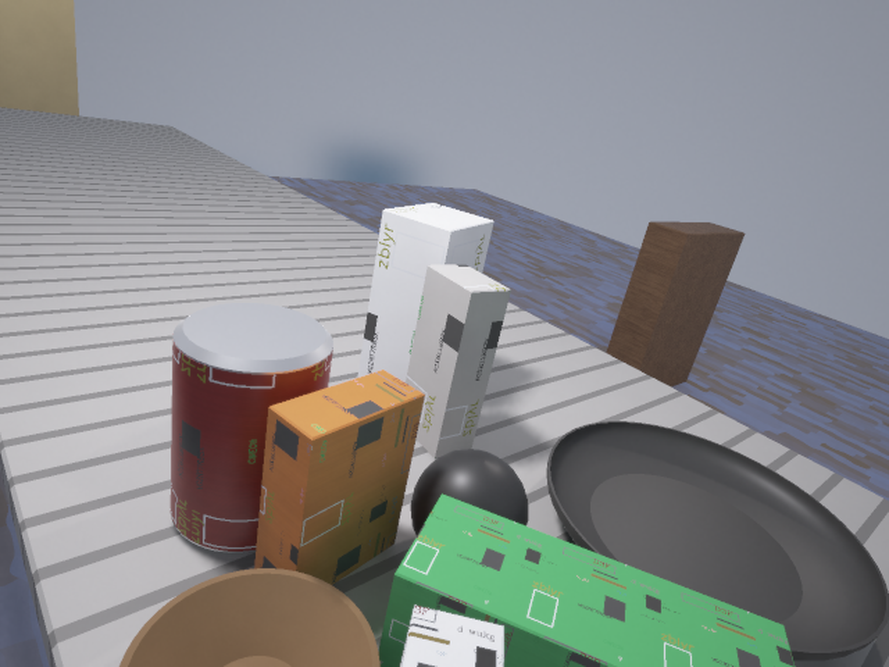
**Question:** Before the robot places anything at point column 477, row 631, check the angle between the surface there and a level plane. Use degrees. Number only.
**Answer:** 0

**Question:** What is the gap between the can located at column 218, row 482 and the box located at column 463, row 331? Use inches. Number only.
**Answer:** 3.7

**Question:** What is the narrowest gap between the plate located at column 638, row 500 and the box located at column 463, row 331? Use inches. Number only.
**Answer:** 2.1

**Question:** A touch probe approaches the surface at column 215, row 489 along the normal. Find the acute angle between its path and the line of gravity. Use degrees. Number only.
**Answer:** 90

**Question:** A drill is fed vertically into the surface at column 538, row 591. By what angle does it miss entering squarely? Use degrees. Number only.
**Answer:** 0

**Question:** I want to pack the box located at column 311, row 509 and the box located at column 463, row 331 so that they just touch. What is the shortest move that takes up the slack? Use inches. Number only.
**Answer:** 3.2

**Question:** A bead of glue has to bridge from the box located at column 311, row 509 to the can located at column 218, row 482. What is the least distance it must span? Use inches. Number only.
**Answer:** 0.2

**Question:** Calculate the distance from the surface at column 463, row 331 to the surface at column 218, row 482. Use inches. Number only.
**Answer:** 6.5

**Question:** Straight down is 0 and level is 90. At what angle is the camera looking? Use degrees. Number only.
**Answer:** 68

